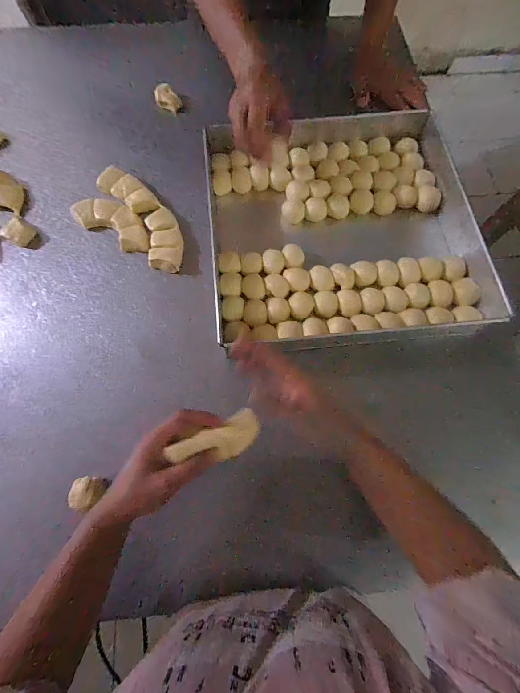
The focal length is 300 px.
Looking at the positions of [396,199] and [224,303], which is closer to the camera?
[224,303]

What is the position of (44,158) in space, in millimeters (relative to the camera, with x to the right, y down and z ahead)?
(-445, -389, 621)

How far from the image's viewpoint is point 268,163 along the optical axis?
21.72 inches

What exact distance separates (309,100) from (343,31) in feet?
0.461

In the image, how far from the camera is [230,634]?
0.255 meters

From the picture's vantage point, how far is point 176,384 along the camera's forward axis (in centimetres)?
49.6

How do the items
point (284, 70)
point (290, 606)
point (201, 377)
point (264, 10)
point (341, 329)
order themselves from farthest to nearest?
point (284, 70)
point (264, 10)
point (201, 377)
point (341, 329)
point (290, 606)

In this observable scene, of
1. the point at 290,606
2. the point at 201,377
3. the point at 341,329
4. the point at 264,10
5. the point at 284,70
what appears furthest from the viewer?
the point at 284,70

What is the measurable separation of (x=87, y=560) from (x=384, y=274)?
525mm

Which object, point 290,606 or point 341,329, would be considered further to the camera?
point 341,329

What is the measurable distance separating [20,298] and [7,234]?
12.9cm

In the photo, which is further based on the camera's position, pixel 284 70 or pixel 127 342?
pixel 284 70

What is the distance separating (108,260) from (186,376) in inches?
9.63

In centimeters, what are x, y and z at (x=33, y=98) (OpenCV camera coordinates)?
(-49.6, -54.3, 66.0)

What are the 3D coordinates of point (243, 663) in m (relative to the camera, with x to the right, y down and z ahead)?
(-0.012, 0.234, 0.222)

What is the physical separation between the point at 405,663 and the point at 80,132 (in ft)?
3.274

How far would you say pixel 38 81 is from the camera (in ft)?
2.171

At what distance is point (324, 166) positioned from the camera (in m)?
0.555

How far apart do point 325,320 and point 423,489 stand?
0.250 metres

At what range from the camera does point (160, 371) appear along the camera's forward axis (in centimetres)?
50.1

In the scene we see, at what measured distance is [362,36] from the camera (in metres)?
0.699

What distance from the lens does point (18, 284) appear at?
0.485 m

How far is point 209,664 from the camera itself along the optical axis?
0.219 meters
